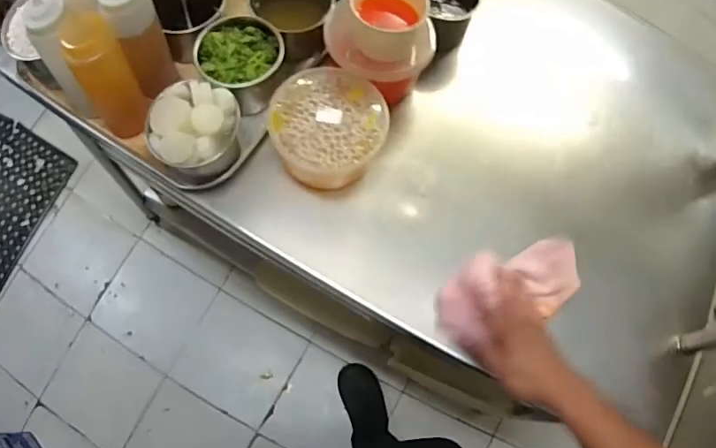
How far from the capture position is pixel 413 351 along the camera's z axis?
114.5 centimetres

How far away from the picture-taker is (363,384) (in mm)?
1398

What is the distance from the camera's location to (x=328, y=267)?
0.70 metres

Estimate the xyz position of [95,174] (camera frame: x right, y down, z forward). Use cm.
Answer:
(-79.1, -14.2, 149.3)

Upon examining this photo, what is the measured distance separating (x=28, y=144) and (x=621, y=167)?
164.6cm

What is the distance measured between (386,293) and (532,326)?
18.8 centimetres

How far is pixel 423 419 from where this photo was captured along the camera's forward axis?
1334 millimetres

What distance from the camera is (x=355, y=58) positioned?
66.8 centimetres

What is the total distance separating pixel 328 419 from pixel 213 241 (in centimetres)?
57.9

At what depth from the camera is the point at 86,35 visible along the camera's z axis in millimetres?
539

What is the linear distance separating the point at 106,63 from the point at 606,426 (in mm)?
680

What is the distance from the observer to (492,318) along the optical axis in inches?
25.01

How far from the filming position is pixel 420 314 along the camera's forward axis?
2.221 feet

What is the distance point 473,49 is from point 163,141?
0.49m

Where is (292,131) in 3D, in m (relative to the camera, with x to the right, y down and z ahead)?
(-0.079, -0.111, 0.641)

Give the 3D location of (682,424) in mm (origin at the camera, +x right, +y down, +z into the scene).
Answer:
(944, 595, 1296)

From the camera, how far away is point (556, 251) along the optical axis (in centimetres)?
68.4
